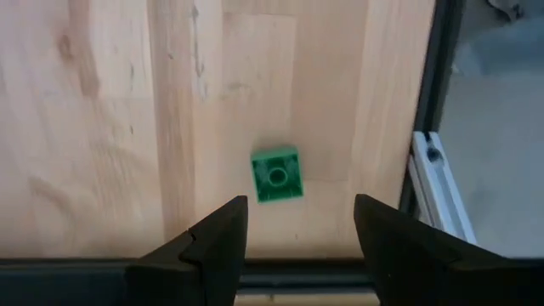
Seen from the camera, the spot at (431, 117) lies further off than the spot at (390, 269) by about 11.2 cm.
From the lens, the spot at (68, 172) is about 19.3 cm away.
The camera is separated from the spot at (38, 134) by 18.5 cm.
Measured point to point, the spot at (390, 269) and the spot at (394, 22) are 15.6 cm apart.
